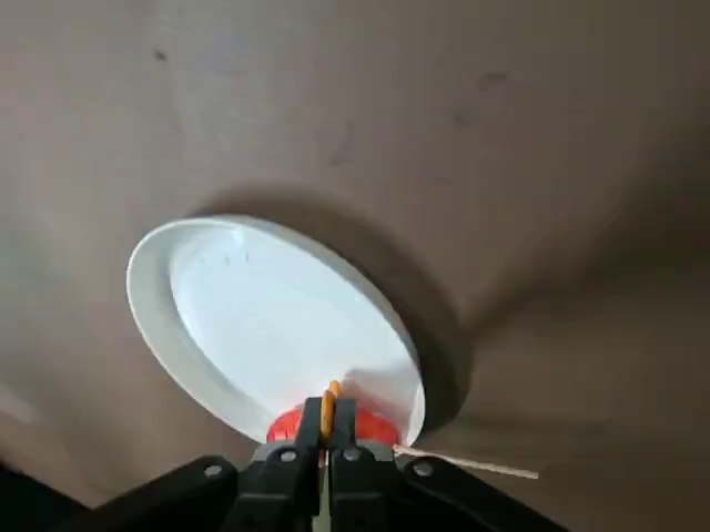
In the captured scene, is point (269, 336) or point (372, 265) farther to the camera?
point (269, 336)

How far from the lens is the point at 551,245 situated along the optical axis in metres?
0.16

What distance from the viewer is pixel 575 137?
5.35 inches

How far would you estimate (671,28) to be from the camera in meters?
0.11

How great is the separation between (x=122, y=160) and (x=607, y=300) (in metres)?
0.23

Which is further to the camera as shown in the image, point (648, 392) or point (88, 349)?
point (88, 349)

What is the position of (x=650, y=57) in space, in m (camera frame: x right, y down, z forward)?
(0.081, -0.058, 0.117)

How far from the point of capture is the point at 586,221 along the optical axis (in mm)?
149

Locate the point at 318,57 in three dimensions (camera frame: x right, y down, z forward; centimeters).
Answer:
(-1.3, -7.5, 15.2)

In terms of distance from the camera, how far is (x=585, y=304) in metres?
0.17

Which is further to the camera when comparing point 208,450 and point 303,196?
point 208,450

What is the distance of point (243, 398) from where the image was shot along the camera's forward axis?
296mm

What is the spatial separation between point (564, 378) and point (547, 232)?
76 mm

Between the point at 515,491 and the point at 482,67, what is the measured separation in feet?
0.78

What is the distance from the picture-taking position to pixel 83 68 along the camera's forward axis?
0.640 feet

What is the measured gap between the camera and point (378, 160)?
0.545 feet

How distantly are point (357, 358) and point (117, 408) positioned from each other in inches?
12.93
